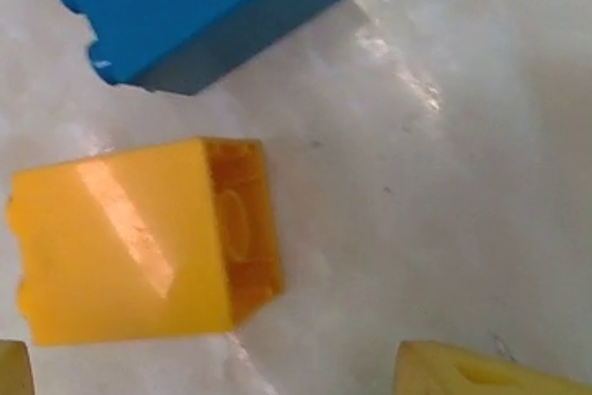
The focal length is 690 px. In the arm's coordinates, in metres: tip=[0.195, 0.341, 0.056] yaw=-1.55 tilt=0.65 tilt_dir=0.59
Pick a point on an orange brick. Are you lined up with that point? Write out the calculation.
Orange brick: pixel (141, 241)
Spot straight below the gripper: (299, 314)
Error right in the image ≈ -0.019 m
Error up in the image ≈ 0.017 m
Image right, in the arm's axes = (cos(yaw), sin(yaw)) = (cos(-1.55), sin(-1.55)) = (0.021, -1.000)
Image up, in the arm's axes = (-sin(yaw), cos(yaw)) = (1.000, 0.021)
Move = error right * image right + error up * image up = -0.019 * (0.021, -1.000) + 0.017 * (1.000, 0.021) = (0.017, 0.019) m
Target = tip + move = (0.195, 0.341) + (0.017, 0.019) = (0.212, 0.360) m
Length of the move = sqrt(0.017^2 + 0.019^2) = 0.025 m
Lined up (within 0.02 m)? 0.025 >= 0.02, so no
